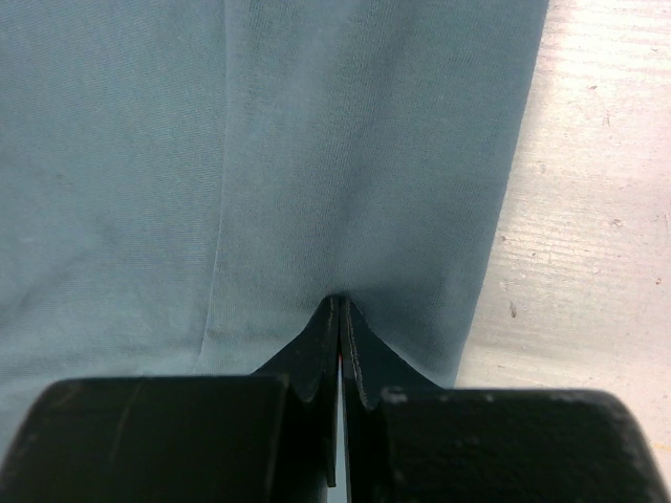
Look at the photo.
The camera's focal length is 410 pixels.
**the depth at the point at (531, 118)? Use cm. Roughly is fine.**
Depth: 11 cm.

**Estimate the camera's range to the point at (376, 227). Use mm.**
128 mm.

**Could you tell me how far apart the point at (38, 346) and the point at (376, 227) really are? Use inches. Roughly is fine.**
It comes to 6 in.

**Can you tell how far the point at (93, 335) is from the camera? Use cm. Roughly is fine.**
17 cm.

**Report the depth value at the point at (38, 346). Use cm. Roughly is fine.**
Approximately 17 cm.

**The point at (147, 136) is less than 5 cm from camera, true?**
No.

